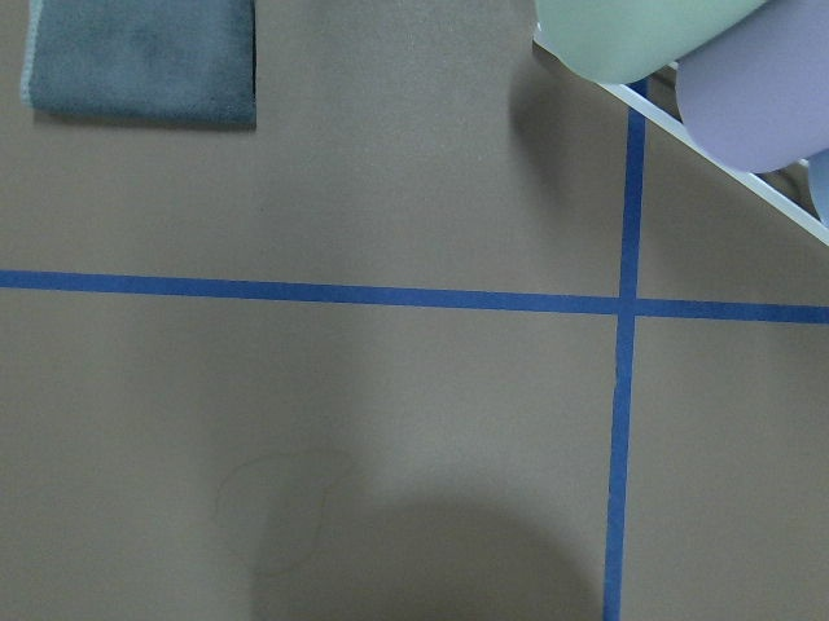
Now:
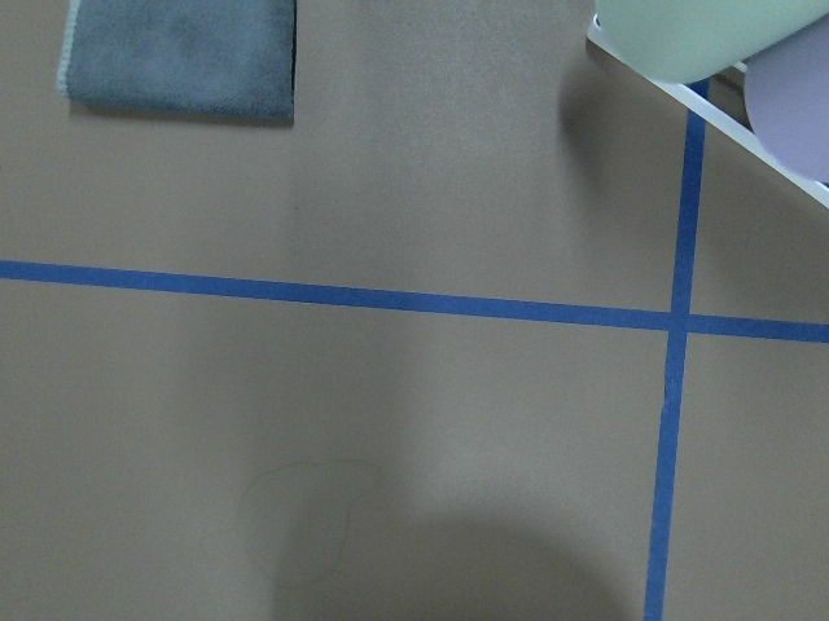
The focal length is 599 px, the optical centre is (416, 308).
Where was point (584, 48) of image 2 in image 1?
[531, 50]
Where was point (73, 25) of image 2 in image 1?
[34, 35]
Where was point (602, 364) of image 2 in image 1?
[558, 348]
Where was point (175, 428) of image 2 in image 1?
[150, 427]
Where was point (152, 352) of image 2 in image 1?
[124, 353]
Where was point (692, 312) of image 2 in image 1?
[639, 296]
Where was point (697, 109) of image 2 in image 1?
[637, 106]
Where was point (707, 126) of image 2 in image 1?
[647, 122]
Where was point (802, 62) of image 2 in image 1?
[723, 64]
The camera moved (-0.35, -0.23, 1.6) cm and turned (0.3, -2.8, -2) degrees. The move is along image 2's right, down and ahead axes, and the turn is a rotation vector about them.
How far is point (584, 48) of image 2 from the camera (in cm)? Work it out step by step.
Same point in image 1: (531, 50)
Lens distortion: small
With the camera's turn undone = (531, 50) rotated by (-0.3, 2.8, 2) degrees = (570, 56)
Parallax in x = 570 - 584 = -14 px
Pixels from centre = 570 - 416 = 154 px
Depth = (focal length × move right - pixels from centre × move ahead) / parallax = (599 × (-0.35) - 154 × 1.6) / (-14) = (-209.65 - 246.4) / (-14) = -456.05 / (-14) = 32.6 cm
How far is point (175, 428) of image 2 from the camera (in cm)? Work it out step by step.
Same point in image 1: (150, 427)
Lens distortion: small
With the camera's turn undone = (150, 427) rotated by (-0.3, 2.8, 2) degrees = (180, 419)
Parallax in y = 419 - 428 = -9 px, too small to triangulate
Estimated depth ≈ 33.0 cm
